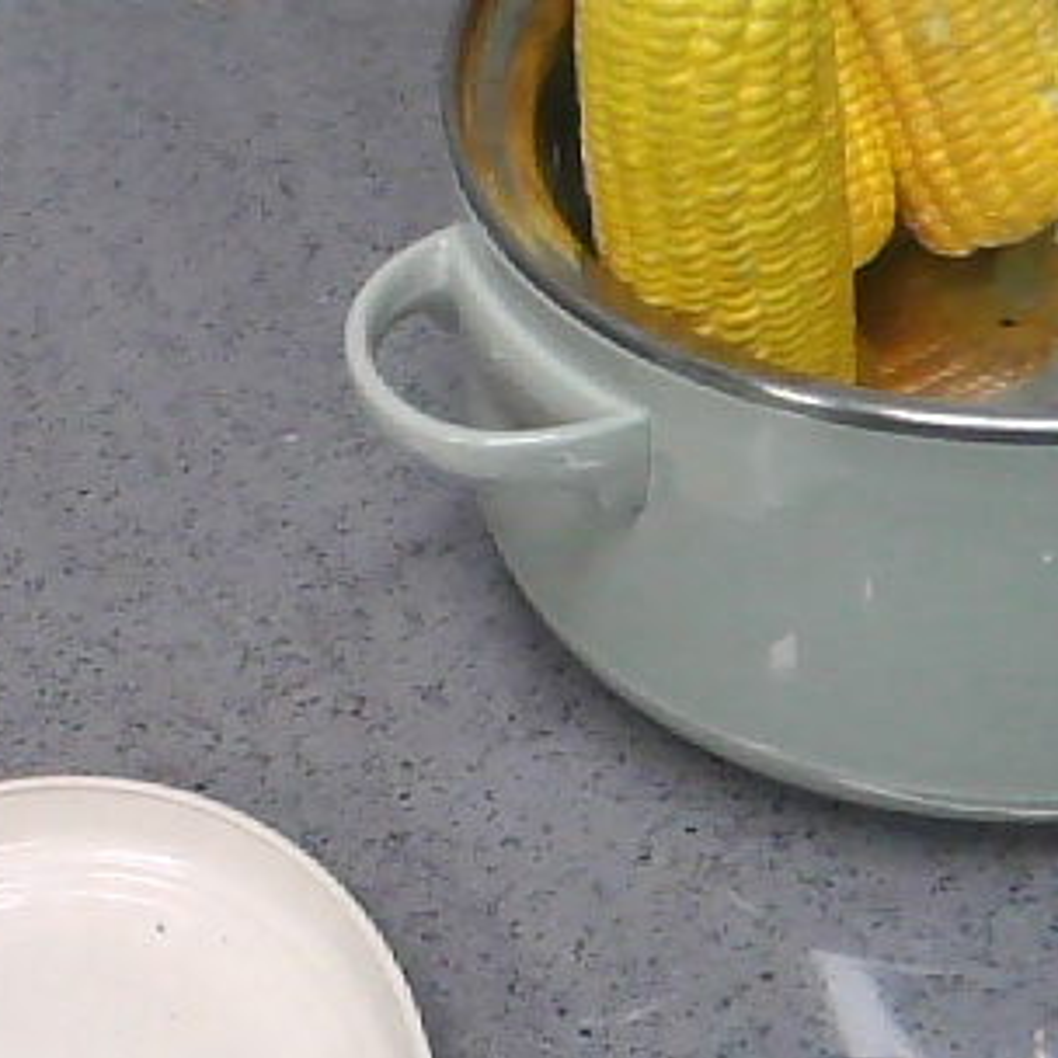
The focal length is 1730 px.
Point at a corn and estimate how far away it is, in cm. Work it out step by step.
Position in the image: (704, 95)
Endpoints: (593, 198), (839, 180)
Size in the image = √((839 - 593)² + (198 - 180)²) = 247 px
Actual size ≈ 4.4 cm
Distance from the camera = focal length · actual size / size in the image = 1730 · 4.4 / 247 = 30.8 cm
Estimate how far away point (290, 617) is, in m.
0.47
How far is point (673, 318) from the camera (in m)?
0.33
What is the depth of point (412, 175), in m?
0.57
